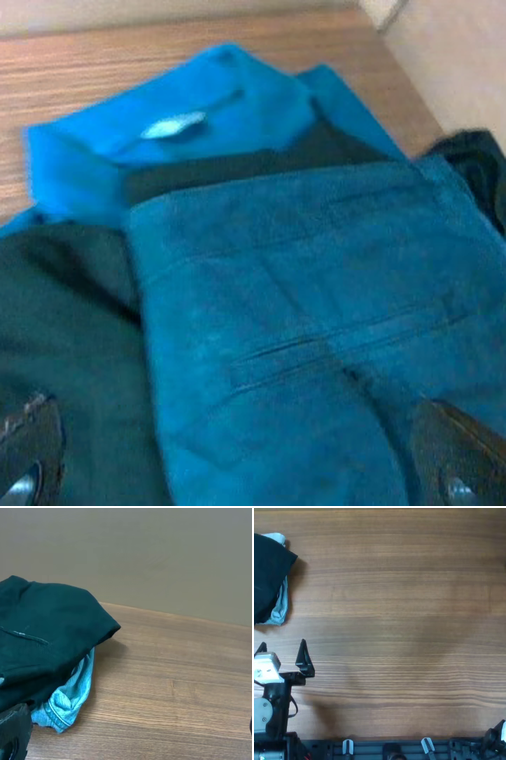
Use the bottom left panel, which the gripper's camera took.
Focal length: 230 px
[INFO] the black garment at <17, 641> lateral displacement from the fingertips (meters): left 0.174
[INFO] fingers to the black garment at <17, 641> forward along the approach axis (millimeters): 206
